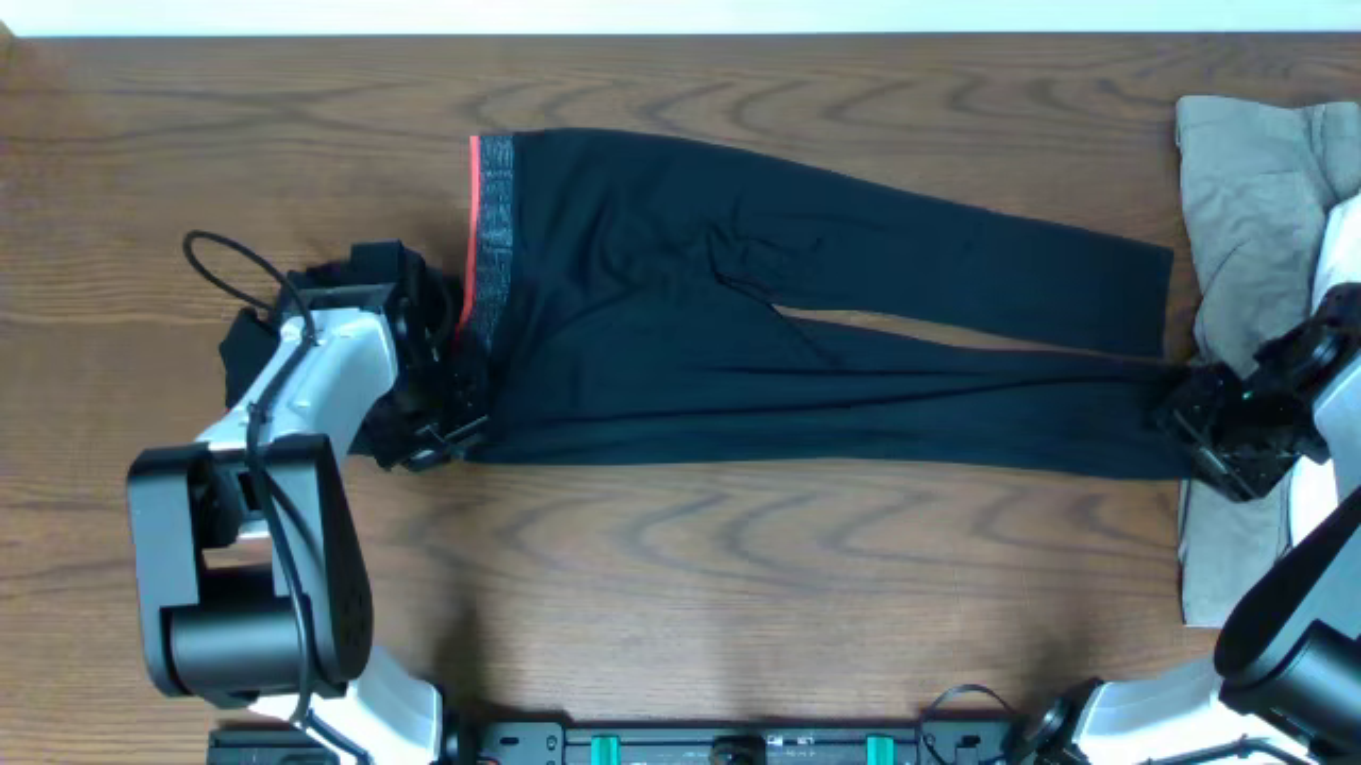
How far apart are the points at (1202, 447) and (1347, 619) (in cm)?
36.1
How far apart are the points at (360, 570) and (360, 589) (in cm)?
1.0
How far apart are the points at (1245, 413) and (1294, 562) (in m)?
0.29
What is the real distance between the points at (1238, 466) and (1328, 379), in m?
0.18
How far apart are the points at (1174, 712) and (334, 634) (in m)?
0.47
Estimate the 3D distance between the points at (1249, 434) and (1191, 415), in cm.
5.3
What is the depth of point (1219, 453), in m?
0.78
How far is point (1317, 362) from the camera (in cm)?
63.4
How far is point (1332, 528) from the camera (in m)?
0.47
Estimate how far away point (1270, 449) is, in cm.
73.2
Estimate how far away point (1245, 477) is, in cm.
78.0
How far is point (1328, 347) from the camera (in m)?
0.63
